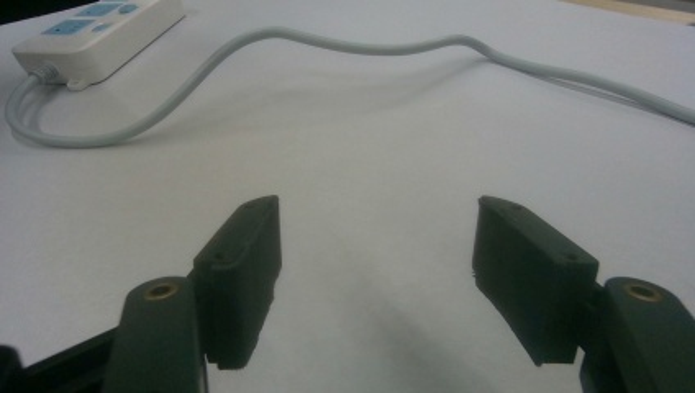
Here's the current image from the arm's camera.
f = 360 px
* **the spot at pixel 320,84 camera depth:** 11 inches
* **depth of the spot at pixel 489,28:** 13 inches
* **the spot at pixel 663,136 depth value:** 8 inches
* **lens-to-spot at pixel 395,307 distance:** 6 inches
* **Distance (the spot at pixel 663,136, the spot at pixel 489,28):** 7 inches
